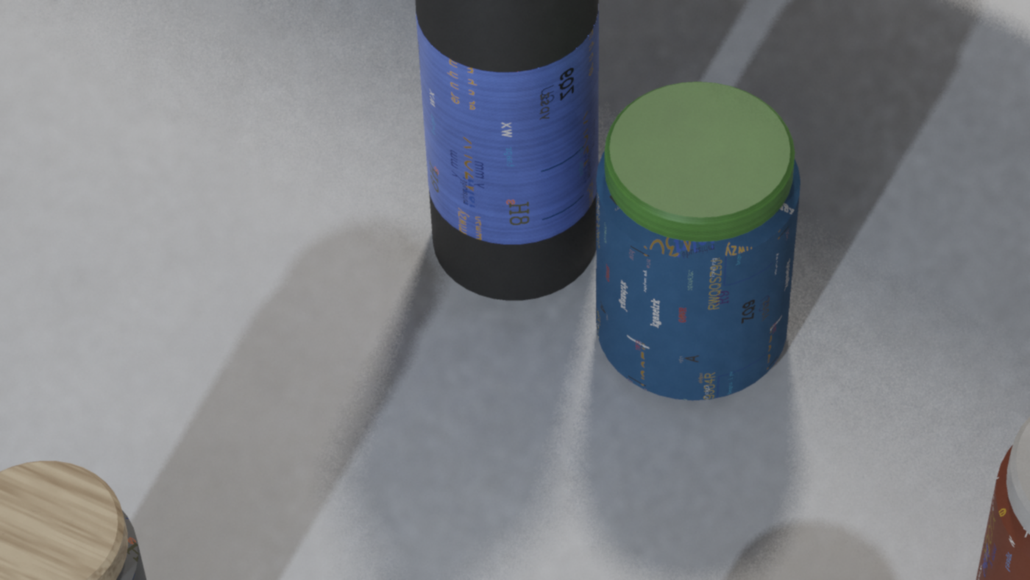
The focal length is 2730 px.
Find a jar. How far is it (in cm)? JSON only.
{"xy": [695, 240], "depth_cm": 110.2}
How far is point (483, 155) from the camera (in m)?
1.15
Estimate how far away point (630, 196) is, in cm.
110.2
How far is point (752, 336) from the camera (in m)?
1.16
